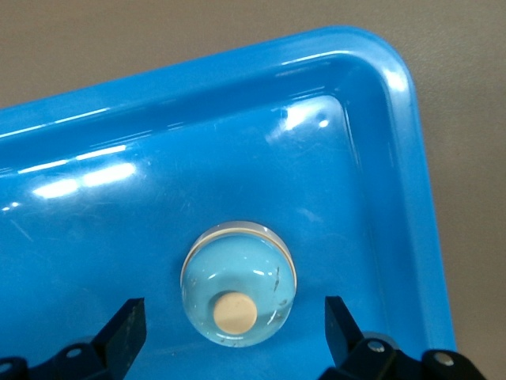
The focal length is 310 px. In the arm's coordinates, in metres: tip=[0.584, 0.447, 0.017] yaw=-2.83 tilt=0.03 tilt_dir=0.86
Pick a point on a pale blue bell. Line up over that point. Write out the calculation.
Pale blue bell: at (238, 283)
Where the gripper would land: (234, 302)
Error right in the picture: about 0.003 m
Error up in the picture: about 0.020 m
Picture right, in the arm's axes = (cos(yaw), sin(yaw)) = (cos(-2.83), sin(-2.83)) = (-0.952, -0.307)
Picture up, in the arm's axes = (-sin(yaw), cos(yaw)) = (0.307, -0.952)
Move = error right * picture right + error up * picture up = 0.003 * (-0.952, -0.307) + 0.020 * (0.307, -0.952) = (0.003, -0.020) m
Goal = tip + move = (0.584, 0.447) + (0.003, -0.020) = (0.587, 0.427) m
Distance to move = sqrt(0.003^2 + (-0.020)^2) = 0.02022 m
Lined up before moving (within 0.02 m)? 0.02022 >= 0.02, so no
